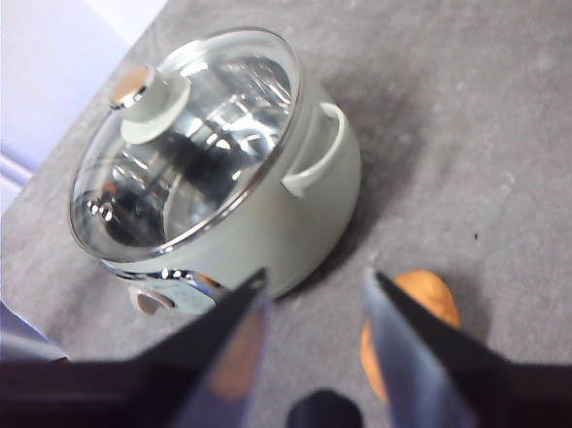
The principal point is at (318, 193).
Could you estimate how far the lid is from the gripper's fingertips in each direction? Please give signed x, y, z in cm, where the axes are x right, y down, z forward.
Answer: (-13.4, -9.2, 33.3)
